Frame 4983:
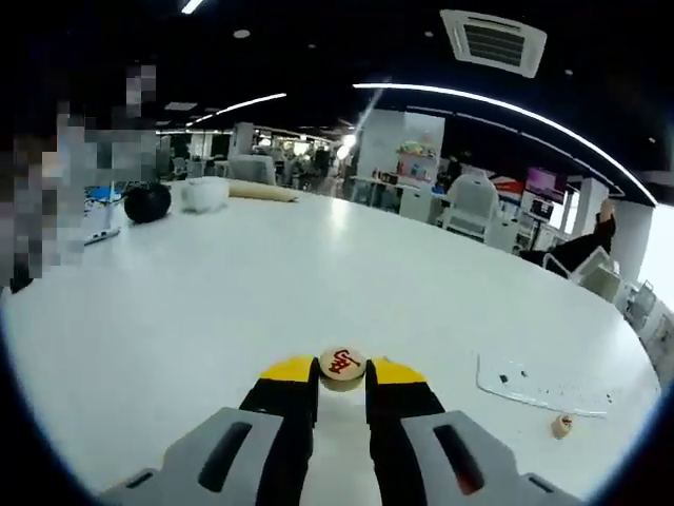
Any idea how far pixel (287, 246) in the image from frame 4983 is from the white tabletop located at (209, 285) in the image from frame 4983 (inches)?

I'd say 6.5 inches.

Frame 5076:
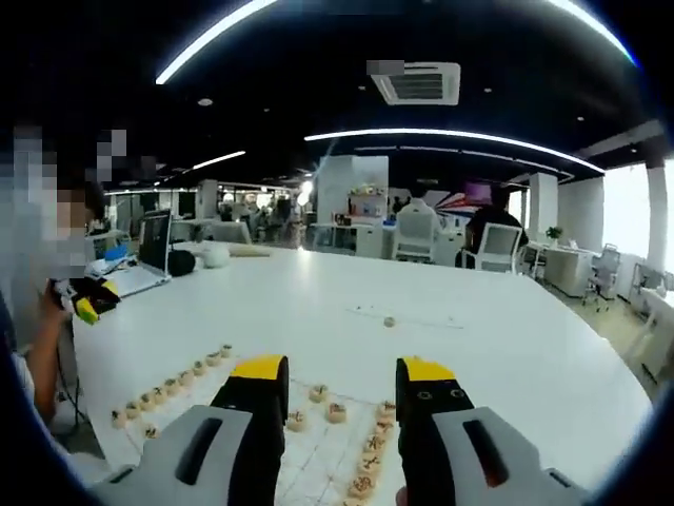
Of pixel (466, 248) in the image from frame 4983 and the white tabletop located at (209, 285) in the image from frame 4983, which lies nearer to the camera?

The white tabletop located at (209, 285) in the image from frame 4983.

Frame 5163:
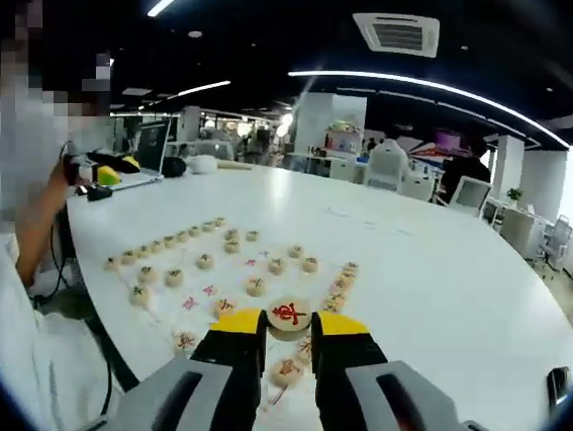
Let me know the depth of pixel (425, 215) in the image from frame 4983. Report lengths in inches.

Approximately 107.4 inches.

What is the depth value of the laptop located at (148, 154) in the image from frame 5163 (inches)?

Roughly 31.1 inches.

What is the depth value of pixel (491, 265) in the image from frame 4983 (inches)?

17.5 inches, roughly.

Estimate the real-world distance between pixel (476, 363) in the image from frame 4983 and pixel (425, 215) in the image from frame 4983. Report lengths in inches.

Estimated: 110.2 inches.

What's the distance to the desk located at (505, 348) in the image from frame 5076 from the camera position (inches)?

I'd say 13.1 inches.

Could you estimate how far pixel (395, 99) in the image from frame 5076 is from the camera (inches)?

About 88.3 inches.

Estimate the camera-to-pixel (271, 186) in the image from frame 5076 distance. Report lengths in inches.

199.3 inches from the camera.

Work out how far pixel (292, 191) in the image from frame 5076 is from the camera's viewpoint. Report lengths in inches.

201.3 inches, roughly.

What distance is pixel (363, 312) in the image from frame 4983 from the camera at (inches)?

About 9.4 inches from the camera.

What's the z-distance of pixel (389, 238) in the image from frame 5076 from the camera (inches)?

Its depth is about 131.5 inches.

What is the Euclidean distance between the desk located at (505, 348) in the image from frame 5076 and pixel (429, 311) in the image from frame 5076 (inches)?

Around 9.1 inches, point to point.

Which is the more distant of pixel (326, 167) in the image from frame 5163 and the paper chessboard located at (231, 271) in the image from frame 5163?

It would be pixel (326, 167) in the image from frame 5163.

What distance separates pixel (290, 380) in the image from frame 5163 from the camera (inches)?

Roughly 5.6 inches.

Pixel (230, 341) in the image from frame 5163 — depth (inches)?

Depth: 2.9 inches.

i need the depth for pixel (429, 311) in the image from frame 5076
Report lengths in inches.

Around 20.9 inches.

